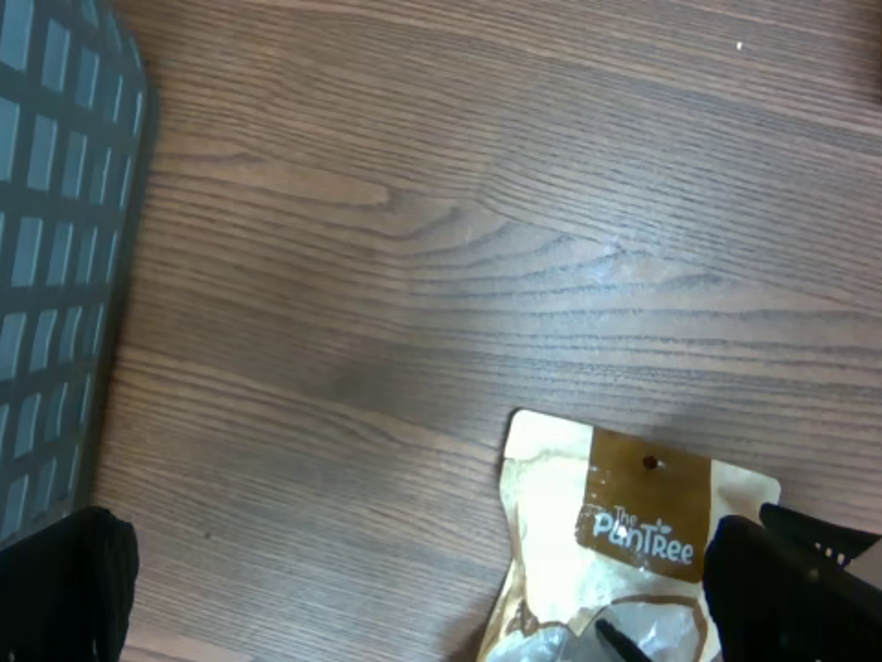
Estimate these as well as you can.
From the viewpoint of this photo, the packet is 32.7 centimeters away.
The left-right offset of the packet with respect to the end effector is 11.2 centimeters to the right.
